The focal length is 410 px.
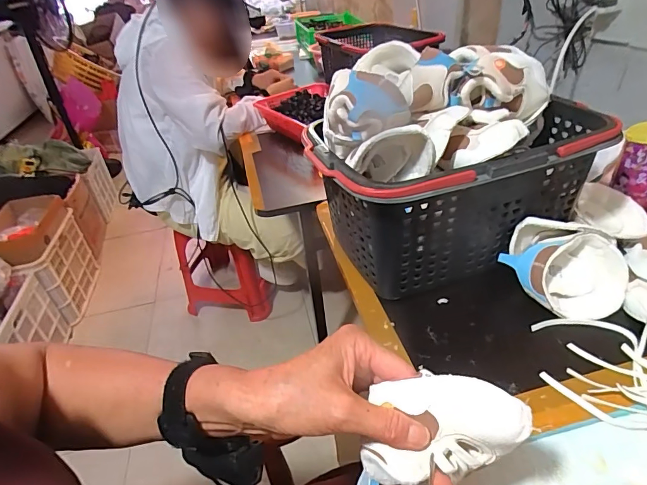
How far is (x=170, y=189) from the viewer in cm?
115.3

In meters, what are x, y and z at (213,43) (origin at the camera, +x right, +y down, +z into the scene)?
(-0.351, -0.635, 1.302)

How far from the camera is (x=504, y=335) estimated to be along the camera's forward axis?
0.469 metres

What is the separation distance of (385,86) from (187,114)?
2.366 feet

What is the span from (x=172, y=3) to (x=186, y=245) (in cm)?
75.0

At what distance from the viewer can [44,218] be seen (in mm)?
1652

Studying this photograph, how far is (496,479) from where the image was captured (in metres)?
0.345

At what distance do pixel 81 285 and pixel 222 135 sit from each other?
1103 mm

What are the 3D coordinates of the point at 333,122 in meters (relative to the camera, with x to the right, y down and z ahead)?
(0.012, -0.144, 0.488)

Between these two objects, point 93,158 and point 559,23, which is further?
point 93,158

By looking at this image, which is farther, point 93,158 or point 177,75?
point 93,158

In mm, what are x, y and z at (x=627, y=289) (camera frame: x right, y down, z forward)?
(358, 55, 481)

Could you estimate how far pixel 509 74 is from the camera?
0.499m

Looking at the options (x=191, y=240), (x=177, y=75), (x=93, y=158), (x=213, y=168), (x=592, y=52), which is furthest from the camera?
(x=93, y=158)

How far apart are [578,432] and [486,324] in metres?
0.144

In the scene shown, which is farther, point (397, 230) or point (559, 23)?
point (559, 23)

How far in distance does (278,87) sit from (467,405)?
1.137 m

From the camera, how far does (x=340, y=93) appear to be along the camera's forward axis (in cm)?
45.2

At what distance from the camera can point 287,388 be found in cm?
26.4

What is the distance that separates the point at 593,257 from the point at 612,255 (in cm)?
1.9

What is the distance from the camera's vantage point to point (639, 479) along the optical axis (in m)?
0.334

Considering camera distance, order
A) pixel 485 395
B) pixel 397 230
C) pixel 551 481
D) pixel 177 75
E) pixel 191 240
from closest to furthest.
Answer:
pixel 485 395 → pixel 551 481 → pixel 397 230 → pixel 177 75 → pixel 191 240

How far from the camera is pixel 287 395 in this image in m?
0.262
